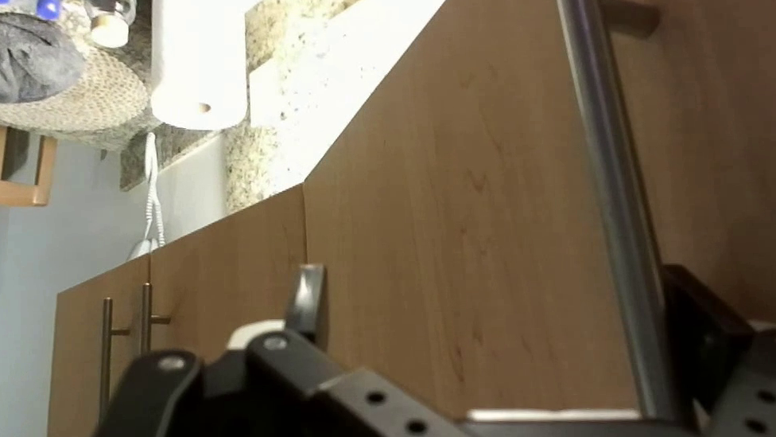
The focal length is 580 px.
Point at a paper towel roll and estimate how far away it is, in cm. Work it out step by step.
Position in the image: (198, 19)
Endpoints: (153, 36), (244, 36)
Span in the image = 244 - 153 = 91 px
Physical span ≈ 15.1 cm
Depth = focal length * physical span / span in the image = 580 * 15.1 / 91 = 96.2 cm
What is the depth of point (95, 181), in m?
1.617
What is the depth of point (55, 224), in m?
1.791
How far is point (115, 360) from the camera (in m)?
0.675
